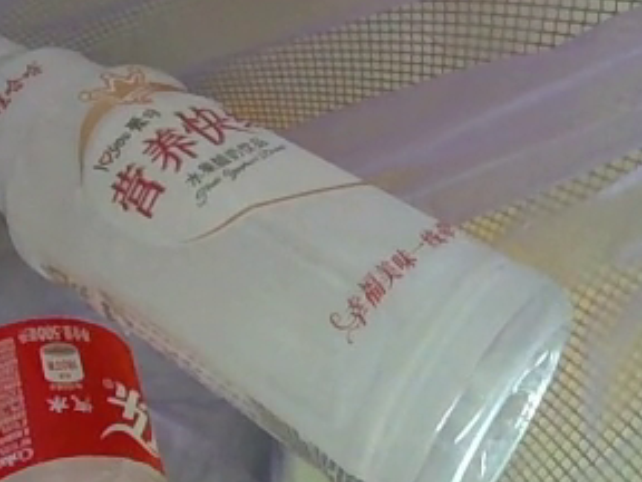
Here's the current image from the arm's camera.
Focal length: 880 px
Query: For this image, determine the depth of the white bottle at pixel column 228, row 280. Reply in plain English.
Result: Maybe 20.3 centimetres.
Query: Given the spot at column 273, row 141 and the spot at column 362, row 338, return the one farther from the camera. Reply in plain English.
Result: The spot at column 273, row 141, I'd say.
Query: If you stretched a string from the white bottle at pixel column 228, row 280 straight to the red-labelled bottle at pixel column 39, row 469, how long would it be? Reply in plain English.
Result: I'd say 6.5 centimetres.
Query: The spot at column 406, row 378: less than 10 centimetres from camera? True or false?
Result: False.
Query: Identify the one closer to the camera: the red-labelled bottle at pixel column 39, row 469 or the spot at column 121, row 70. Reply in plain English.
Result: Looks like the red-labelled bottle at pixel column 39, row 469.
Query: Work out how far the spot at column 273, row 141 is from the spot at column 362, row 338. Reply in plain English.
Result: I get 6.3 centimetres.
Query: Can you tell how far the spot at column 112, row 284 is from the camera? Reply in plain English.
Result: Estimated at 21.8 centimetres.
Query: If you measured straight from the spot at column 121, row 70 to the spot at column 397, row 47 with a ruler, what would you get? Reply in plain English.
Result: ~7.9 centimetres
